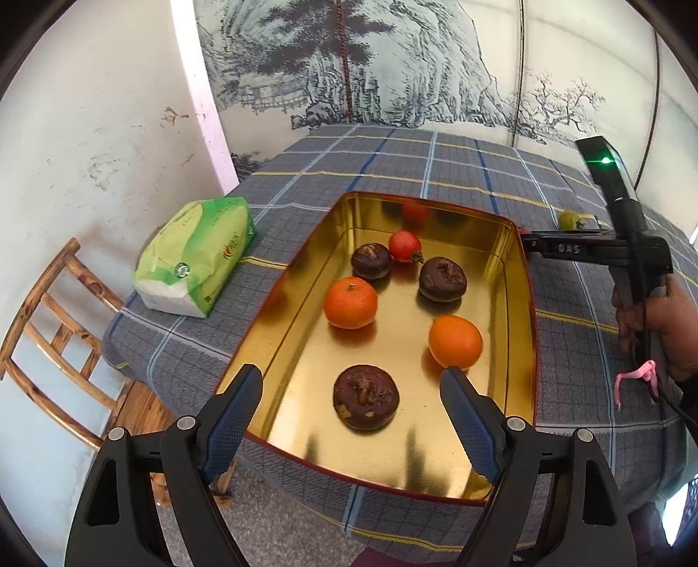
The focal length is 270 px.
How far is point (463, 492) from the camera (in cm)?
12.5
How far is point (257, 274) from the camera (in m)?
0.262
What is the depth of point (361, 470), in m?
0.145
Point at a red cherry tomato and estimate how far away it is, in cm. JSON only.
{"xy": [403, 244], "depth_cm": 23.5}
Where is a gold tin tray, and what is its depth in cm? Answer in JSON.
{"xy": [418, 455], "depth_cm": 14.7}
